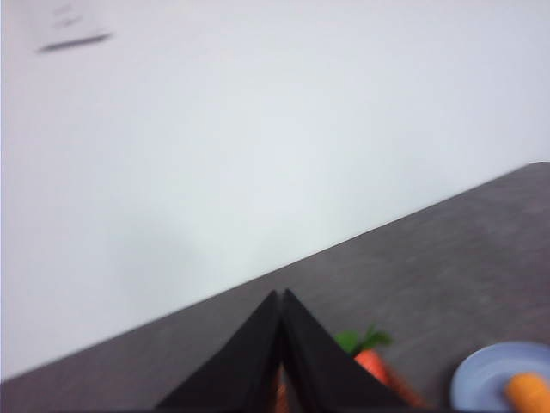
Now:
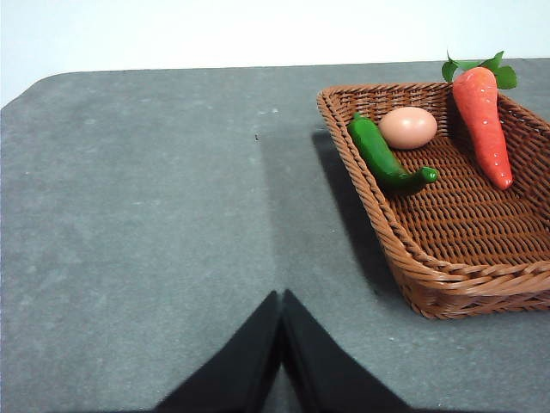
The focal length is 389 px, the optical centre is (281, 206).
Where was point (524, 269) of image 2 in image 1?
out of view
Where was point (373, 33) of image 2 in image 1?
[251, 259]
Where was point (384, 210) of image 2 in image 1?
out of view
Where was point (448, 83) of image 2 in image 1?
hidden
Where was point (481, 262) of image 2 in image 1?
out of view
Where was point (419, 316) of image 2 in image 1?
out of view
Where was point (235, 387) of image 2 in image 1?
on the gripper
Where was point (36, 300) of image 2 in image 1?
out of view
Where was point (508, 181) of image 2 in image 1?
out of view
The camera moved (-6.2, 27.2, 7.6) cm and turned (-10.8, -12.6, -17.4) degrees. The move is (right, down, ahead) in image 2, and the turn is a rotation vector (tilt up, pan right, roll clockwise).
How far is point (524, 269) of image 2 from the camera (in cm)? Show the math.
Same point in image 1: out of view, so can't triangulate
Depth ≈ 20.1 cm
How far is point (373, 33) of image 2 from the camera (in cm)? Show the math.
Same point in image 1: (251, 259)
Lens distortion: small
With the camera's turn undone = (251, 259) rotated by (10.8, 12.6, 17.4) degrees = (332, 188)
Shift in y = 188 − 33 = 155 px
Pixels from centre = 188 − 206 = -18 px
Depth = (focal length × move down − pixels from centre × move ahead) / shift = (389 × 27.2 − (-18) × 7.6) / 155 = (10580.8 − (-136.8)) / 155 = 10717.6 / 155 = 69.1 cm
